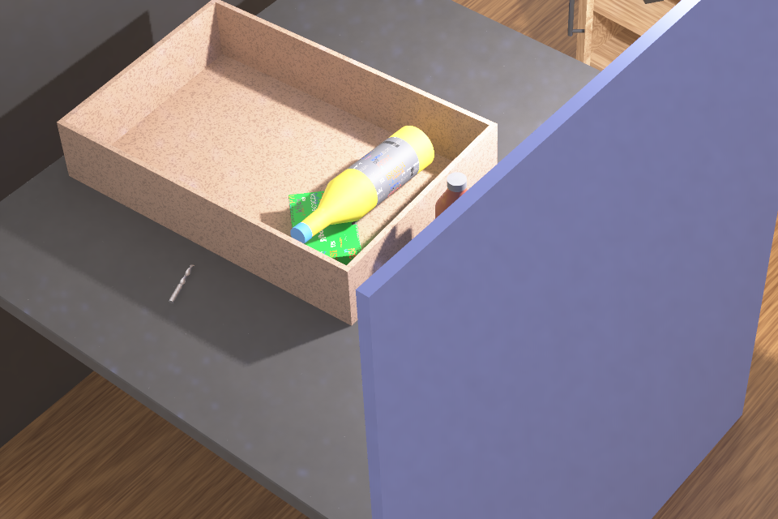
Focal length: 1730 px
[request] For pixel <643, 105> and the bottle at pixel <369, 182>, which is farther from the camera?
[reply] bottle at pixel <369, 182>
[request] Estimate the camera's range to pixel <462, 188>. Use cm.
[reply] 260
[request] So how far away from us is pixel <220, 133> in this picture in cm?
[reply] 298
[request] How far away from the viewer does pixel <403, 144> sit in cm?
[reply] 280
